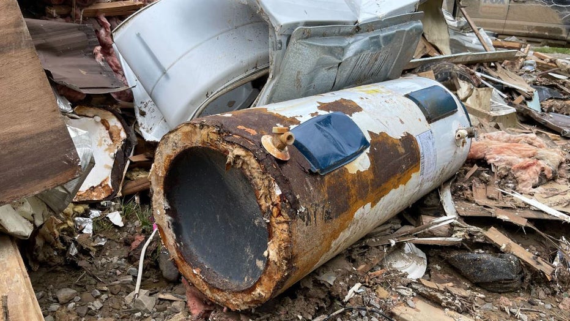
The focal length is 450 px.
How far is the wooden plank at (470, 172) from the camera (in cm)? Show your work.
Opposite edges: (477, 165), (463, 180)
True span ≈ 16.9 cm
Apparent span = sqrt((477 - 463)^2 + (180 - 165)^2) = 21 px
Depth = focal length * true span / apparent span = 450 * 16.9 / 21 = 362.1 cm
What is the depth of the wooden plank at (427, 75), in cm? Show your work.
Opposite edges: (417, 74), (435, 78)
True span ≈ 19.1 cm
Apparent span = sqrt((435 - 417)^2 + (78 - 74)^2) = 18 px
Depth = focal length * true span / apparent span = 450 * 19.1 / 18 = 477.5 cm
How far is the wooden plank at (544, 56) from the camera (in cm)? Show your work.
Opposite edges: (532, 54), (552, 58)
True span ≈ 36.0 cm
Apparent span = sqrt((552 - 532)^2 + (58 - 54)^2) = 20 px
Depth = focal length * true span / apparent span = 450 * 36.0 / 20 = 810.0 cm
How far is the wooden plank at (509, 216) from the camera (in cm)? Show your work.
Opposite edges: (491, 211), (527, 223)
True span ≈ 27.4 cm
Apparent span = sqrt((527 - 491)^2 + (223 - 211)^2) = 38 px
Depth = focal length * true span / apparent span = 450 * 27.4 / 38 = 324.5 cm
